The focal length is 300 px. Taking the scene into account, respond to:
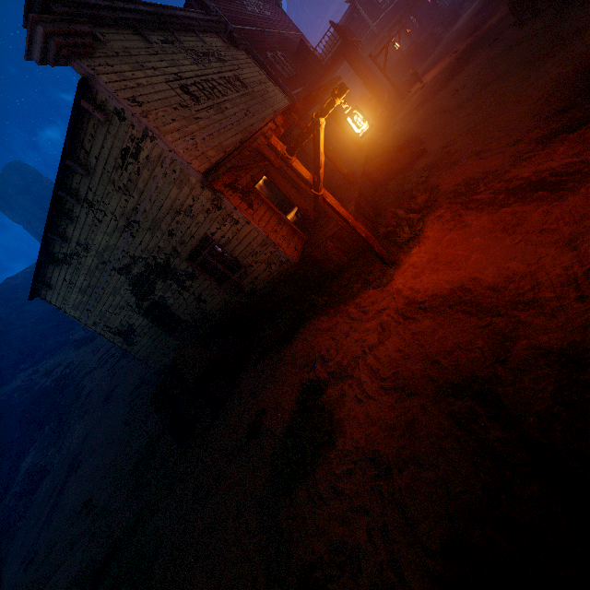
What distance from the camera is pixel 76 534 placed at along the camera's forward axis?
1069 centimetres

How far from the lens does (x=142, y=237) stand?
891cm

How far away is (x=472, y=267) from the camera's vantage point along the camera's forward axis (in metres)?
4.33

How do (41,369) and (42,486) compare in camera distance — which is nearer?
(42,486)

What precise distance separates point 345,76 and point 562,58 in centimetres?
3091

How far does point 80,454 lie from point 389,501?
21192 mm

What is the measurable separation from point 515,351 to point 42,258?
1353 cm

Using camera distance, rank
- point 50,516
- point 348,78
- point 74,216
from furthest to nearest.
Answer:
1. point 348,78
2. point 50,516
3. point 74,216

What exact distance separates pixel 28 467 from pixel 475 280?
3193 centimetres

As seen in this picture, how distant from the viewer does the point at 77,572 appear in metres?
8.30

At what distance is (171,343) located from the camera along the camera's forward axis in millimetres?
12273

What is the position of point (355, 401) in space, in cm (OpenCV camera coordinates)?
(89, 157, 436)

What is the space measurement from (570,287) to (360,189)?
21.8 feet

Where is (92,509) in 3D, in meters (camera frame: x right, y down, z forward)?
(-7.78, 8.24, 11.34)

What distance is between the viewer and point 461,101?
985cm

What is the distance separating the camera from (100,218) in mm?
8844

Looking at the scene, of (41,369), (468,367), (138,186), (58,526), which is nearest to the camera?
(468,367)

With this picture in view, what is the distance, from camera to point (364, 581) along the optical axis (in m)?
2.72

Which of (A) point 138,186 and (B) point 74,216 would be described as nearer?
(A) point 138,186

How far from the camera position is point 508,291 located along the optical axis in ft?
11.8

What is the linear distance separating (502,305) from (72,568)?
13.3 metres

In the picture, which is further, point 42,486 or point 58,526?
point 42,486

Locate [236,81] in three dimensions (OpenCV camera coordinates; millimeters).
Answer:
(-2251, -8206, 11344)
